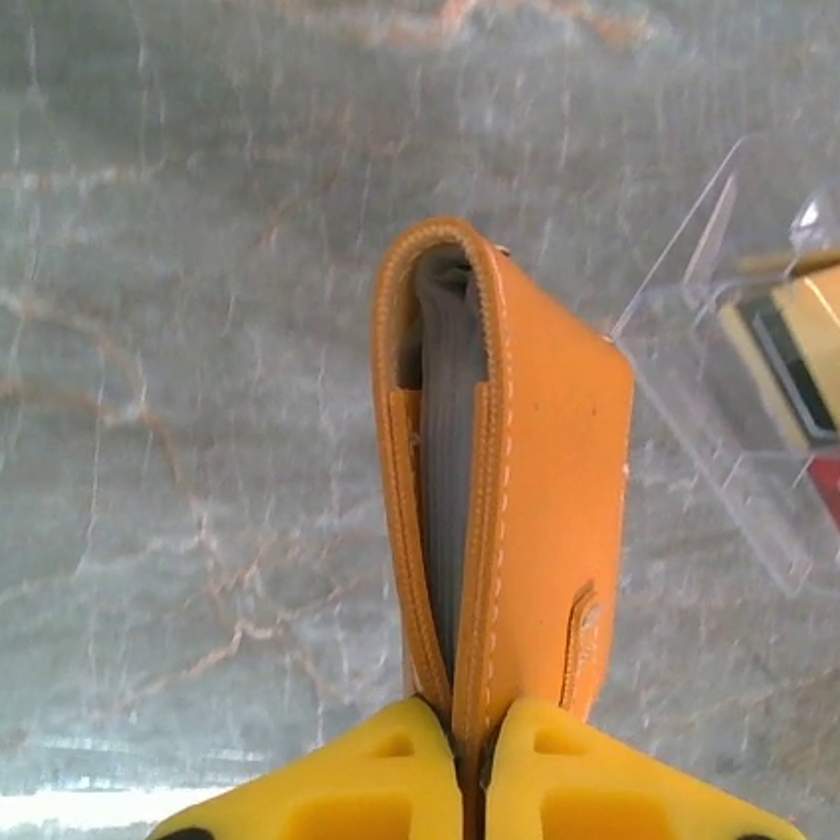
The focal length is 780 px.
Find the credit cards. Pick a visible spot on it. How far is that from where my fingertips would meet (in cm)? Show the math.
Where the fingertips would meet: at (471, 745), depth ≈ 9.4 cm
Credit cards: at (436, 474), depth ≈ 9.2 cm
Ahead = object depth − fingertip depth = 9.2 − 9.4 = -0.2 cm
Right of the fingertips ≈ -0.4 cm
Down from the fingertips ≈ -3.3 cm
Distance = √(ahead² + right² + down²) = √((-0.2)² + (-0.4)² + (-3.3)²) = 3.3 cm
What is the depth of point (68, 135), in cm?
16.4
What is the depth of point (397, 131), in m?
0.21
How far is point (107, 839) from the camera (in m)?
0.20
